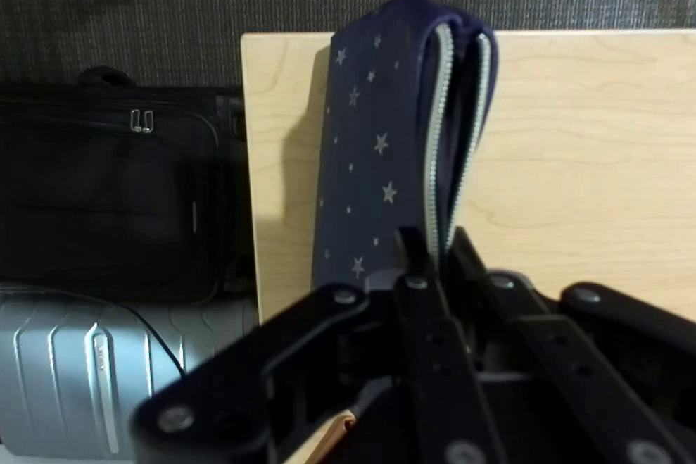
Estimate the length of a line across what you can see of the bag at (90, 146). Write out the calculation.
Actual span ≈ 36.9 cm
Opposite edges: (81, 289), (95, 68)
Span in pixels = sqrt((95 - 81)^2 + (289 - 68)^2) = 221 px
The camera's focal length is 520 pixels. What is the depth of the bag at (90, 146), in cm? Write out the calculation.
Depth = focal length * actual span / span in pixels = 520 * 36.9 / 221 = 86.8 cm
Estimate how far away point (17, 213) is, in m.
0.831
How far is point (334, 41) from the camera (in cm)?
24.9
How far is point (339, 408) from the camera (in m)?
0.119
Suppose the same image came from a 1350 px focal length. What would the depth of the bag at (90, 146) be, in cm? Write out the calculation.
Depth = focal length * actual span / span in pixels = 1350 * 36.9 / 221 = 225.4 cm
